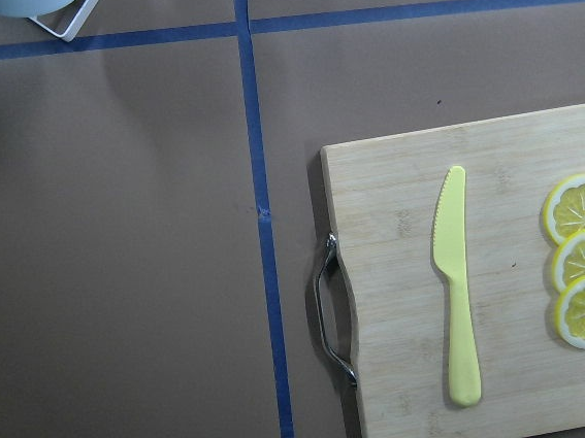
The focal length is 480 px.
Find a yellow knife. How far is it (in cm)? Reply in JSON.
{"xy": [464, 381], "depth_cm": 34.9}
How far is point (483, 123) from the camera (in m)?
0.34
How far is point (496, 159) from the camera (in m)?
0.34
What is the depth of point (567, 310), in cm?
35.0
